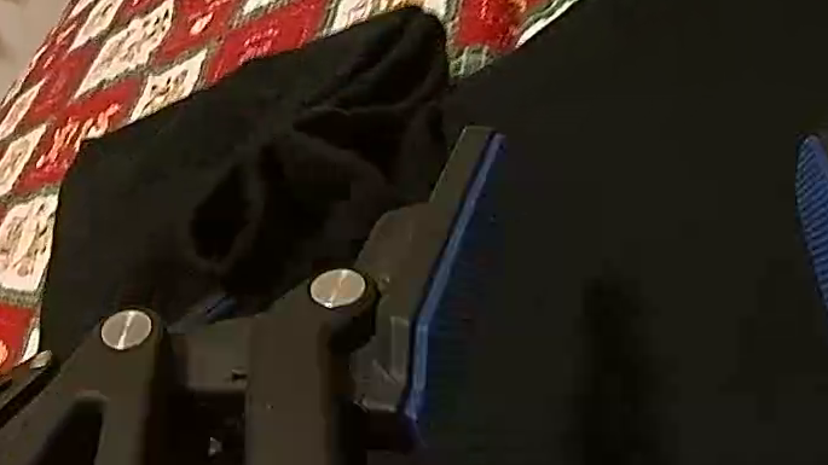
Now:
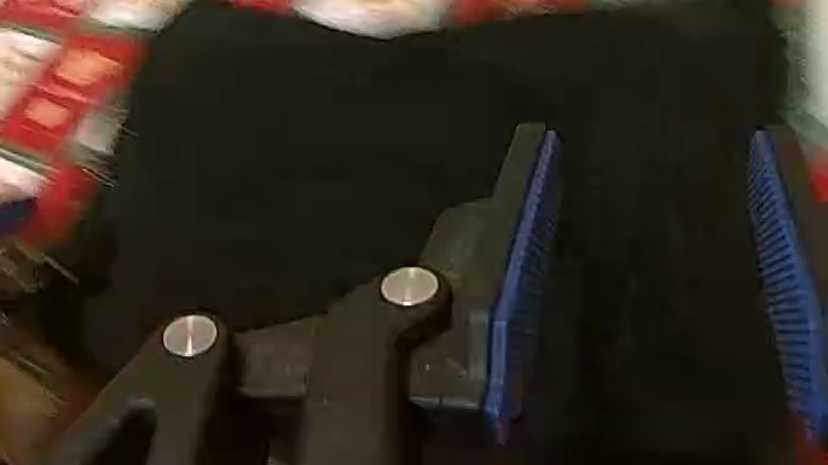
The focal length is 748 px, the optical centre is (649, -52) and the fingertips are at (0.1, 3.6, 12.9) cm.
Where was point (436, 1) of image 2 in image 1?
[448, 6]
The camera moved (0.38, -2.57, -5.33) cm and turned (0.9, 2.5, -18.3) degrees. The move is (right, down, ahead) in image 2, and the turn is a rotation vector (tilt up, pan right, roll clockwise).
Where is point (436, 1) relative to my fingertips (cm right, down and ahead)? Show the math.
Match in image 1: (448, 6)
Lens distortion: small
Without the rotation = (448, 6) rotated by (-0.9, -2.5, 18.3) degrees = (403, -54)
Parallax in y = -54 - 1 = -55 px
Pixels from centre = -54 - (-52) = -2 px
Depth = (focal length · move down - pixels from centre · move ahead) / parallax = (748 · (-2.57) - (-2) · (-5.33)) / (-55) = (-1922.36 - 10.66) / (-55) = -1933.02 / (-55) = 35.1 cm
Right of the camera ≈ -10.3 cm
Down from the camera ≈ 2.6 cm
From the fingertips = (right, down, depth) - fingertips = (-10.3, 2.6, 35.1) - (0.1, 3.6, 12.9) = (-10.4, -1.0, 22.2) cm
Between the fingers? no
